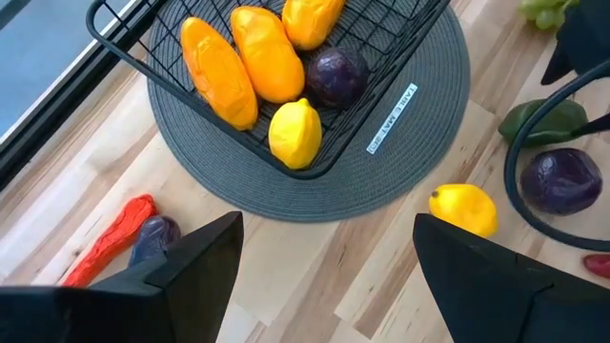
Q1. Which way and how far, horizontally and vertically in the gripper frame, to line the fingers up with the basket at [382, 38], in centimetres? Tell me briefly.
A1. Move the gripper 7.8 centimetres right and 8.2 centimetres up.

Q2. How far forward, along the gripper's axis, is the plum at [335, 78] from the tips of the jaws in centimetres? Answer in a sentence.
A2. The remaining forward travel before the fingers are even with the plum at [335, 78] is 21.5 centimetres.

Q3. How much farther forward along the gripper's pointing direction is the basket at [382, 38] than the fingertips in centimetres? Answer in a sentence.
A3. Projected onto the approach axis, the distance from the fingertips to the basket at [382, 38] comes to 30.2 centimetres.

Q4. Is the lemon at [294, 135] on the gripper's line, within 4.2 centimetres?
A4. Yes.

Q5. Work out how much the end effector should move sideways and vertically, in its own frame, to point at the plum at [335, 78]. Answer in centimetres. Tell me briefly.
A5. Go 1.7 centimetres right and 4.1 centimetres up.

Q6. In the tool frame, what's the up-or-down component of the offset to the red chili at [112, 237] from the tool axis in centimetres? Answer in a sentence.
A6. To bring the jaws onto the red chili at [112, 237] vertically in the wrist view, the gripper should travel 10.5 centimetres down.

